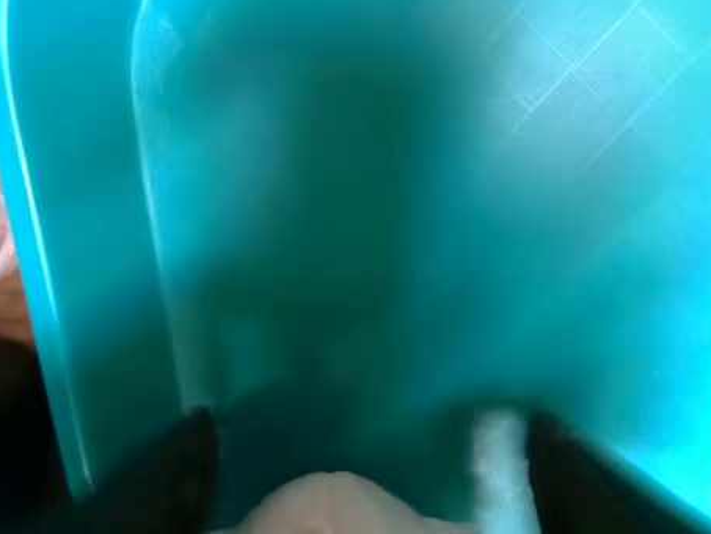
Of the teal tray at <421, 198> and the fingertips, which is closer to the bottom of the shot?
The fingertips.
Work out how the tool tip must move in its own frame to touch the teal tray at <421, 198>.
Right: 0.9 centimetres, then up: 4.1 centimetres, then forward: 1.4 centimetres.
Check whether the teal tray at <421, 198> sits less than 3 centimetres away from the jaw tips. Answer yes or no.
No.
